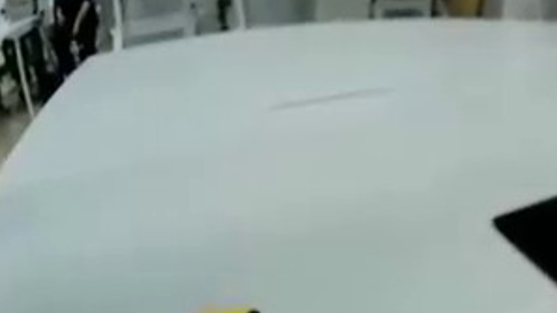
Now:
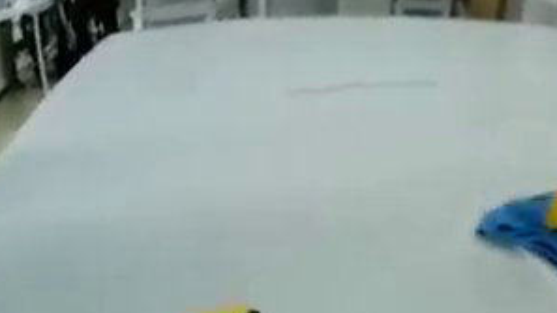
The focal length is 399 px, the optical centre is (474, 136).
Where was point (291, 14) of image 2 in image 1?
[271, 23]
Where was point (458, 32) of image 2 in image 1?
[445, 33]
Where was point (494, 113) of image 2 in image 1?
[482, 117]
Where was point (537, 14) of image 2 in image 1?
[520, 8]
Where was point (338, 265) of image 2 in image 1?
[336, 289]
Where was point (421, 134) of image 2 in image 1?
[410, 144]
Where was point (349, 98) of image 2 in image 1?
[335, 110]
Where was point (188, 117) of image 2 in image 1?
[174, 140]
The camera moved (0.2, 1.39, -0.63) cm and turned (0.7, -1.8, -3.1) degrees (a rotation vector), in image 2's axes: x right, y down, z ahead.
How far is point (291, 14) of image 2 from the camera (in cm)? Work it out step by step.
Match in image 1: (271, 23)
Lens distortion: too large to triangulate
Estimated depth ≈ 177.8 cm
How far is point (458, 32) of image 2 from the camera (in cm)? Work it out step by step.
Match in image 1: (445, 33)
Lens distortion: small
Corrected for the turn = (445, 33) rotated by (-0.7, 1.8, 3.1) degrees = (463, 37)
Disparity in x = 463 - 458 = 5 px, too small to triangulate
Estimated depth ≈ 115.4 cm
